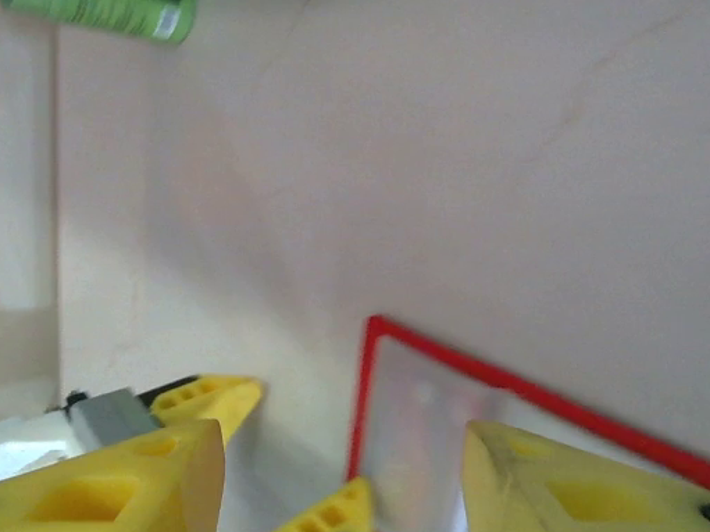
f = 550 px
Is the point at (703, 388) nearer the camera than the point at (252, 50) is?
Yes
